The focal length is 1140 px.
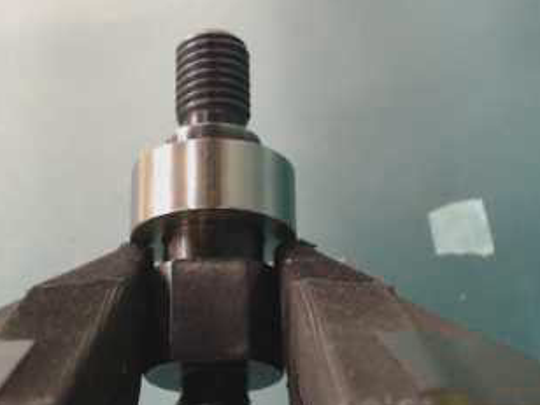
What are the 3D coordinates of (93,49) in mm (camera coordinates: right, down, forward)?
(-38, -33, 245)

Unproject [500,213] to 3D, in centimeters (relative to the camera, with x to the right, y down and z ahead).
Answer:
(4.2, 0.2, 20.8)

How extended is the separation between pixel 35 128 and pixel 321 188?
65 mm

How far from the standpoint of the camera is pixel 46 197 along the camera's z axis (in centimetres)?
23.4

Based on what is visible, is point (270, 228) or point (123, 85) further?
point (123, 85)

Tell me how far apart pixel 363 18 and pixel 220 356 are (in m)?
0.108

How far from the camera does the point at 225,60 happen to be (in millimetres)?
161

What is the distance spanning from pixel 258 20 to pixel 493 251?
0.230 feet

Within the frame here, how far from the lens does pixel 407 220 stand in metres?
0.212

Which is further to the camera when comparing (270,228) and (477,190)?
(477,190)

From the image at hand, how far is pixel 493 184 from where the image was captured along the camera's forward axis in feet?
0.690

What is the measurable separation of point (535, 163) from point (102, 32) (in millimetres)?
96

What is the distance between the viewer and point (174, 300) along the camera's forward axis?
0.471 ft

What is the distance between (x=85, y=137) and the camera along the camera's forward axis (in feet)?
0.777

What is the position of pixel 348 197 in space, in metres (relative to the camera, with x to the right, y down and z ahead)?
(0.015, -0.001, 0.217)

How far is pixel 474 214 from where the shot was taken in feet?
0.686

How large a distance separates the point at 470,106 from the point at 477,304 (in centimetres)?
3.9

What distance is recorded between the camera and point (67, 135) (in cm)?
23.8

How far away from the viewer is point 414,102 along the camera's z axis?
0.722ft

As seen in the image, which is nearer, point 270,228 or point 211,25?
point 270,228
